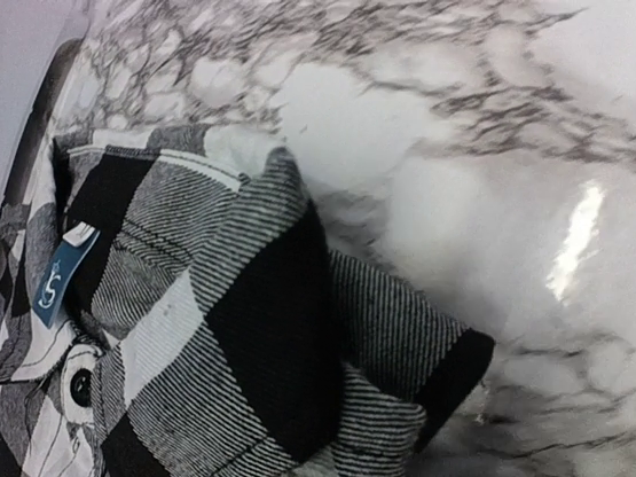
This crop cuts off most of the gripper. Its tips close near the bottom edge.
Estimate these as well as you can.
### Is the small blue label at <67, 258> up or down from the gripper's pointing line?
up

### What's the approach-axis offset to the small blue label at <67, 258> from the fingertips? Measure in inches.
~1.6 in

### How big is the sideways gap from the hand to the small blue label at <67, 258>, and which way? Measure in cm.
7.9 cm left

